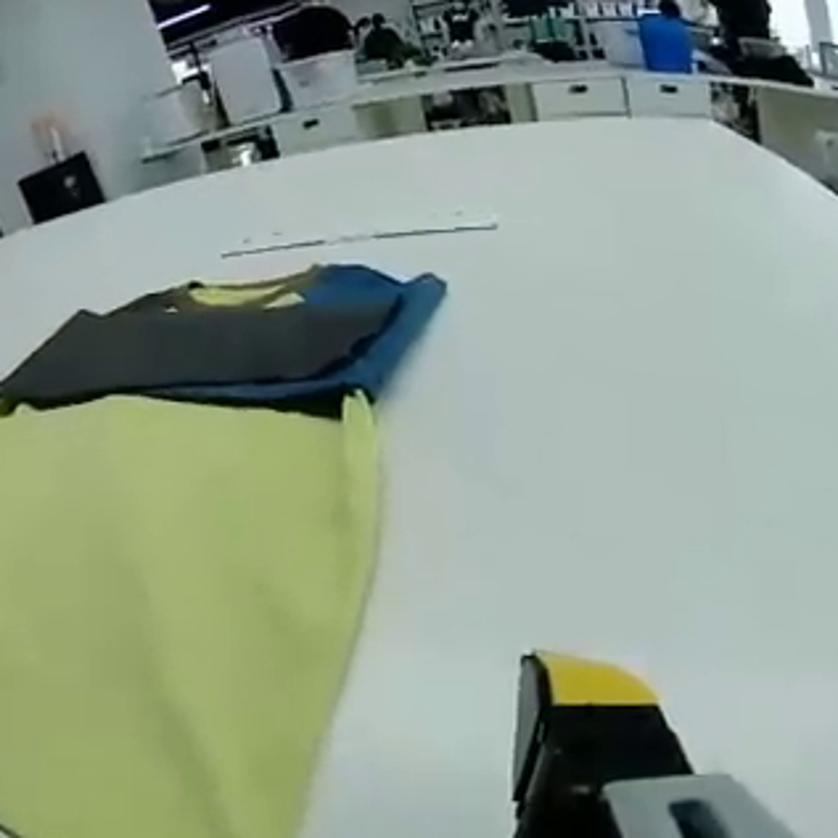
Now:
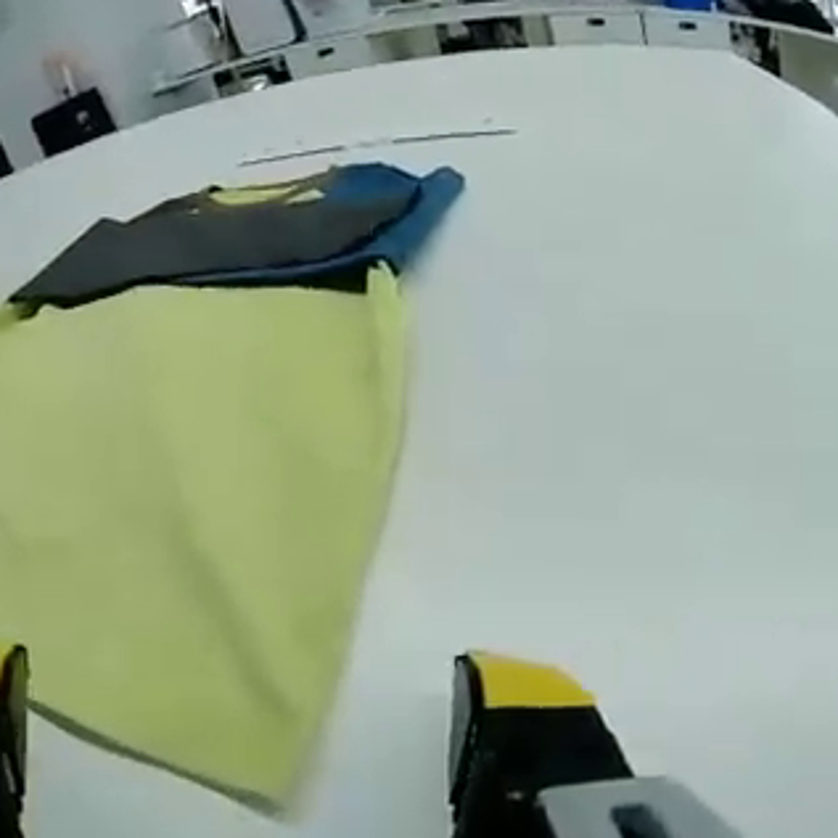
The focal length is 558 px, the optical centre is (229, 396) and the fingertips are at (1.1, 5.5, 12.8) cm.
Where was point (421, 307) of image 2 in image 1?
[396, 436]
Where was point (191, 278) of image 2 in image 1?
[167, 391]
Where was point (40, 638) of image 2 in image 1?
[6, 754]
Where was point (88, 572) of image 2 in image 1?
[56, 698]
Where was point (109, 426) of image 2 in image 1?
[81, 551]
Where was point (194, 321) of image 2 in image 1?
[168, 437]
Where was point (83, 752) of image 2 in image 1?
out of view
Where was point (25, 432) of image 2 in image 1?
out of view
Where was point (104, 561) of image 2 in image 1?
[71, 690]
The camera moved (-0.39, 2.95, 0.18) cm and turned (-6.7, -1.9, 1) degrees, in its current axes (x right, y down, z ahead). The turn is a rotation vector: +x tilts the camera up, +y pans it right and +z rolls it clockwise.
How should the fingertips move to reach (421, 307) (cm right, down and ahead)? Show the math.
Same point in image 1: (396, 436)
Lens distortion: too large to triangulate
Depth by eye ≈ 25.4 cm
Right of the camera ≈ 9.2 cm
Down from the camera ≈ -4.2 cm
Offset = (right, down, depth) − fingertips = (9.2, -4.2, 25.4) − (1.1, 5.5, 12.8) = (8.1, -9.7, 12.6) cm
Is that point where the fingertips would close? no
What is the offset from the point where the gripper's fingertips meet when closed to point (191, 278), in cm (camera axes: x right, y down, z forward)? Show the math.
Same point in image 1: (167, 391)
Lens distortion: small
Without the rotation = (167, 391) rotated by (6.7, 1.9, -1) degrees = (185, 326)
Shift in y = 326 − 278 = 48 px
Pixels from centre = 326 − 396 = -70 px
Depth = (focal length × move down − pixels from centre × move ahead) ÷ shift = (558 × 2.95 − (-70) × 0.18) ÷ 48 = (1646.1 − (-12.6)) ÷ 48 = 1658.7 ÷ 48 = 34.6 cm
Right of the camera = (x − centre x) × depth ÷ focal length = (191 − 229) × 34.6 ÷ 558 = -2.4 cm
Down from the camera = (y − centre y) × depth ÷ focal length = (278 − 396) × 34.6 ÷ 558 = -7.3 cm
Offset = (right, down, depth) − fingertips = (-2.4, -7.3, 34.6) − (1.1, 5.5, 12.8) = (-3.5, -12.8, 21.8) cm
Is that point where the fingertips would close? no
